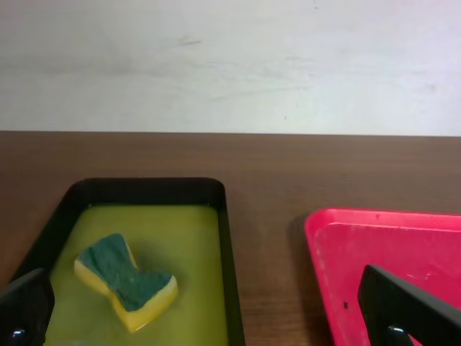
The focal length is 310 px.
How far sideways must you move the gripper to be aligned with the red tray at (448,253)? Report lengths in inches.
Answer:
Estimate: 10.4 inches right.
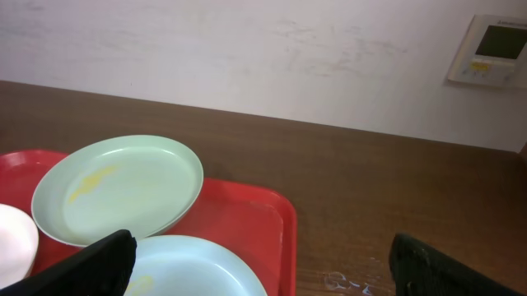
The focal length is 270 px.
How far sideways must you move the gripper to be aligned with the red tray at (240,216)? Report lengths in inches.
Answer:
Estimate: 1.0 inches left.
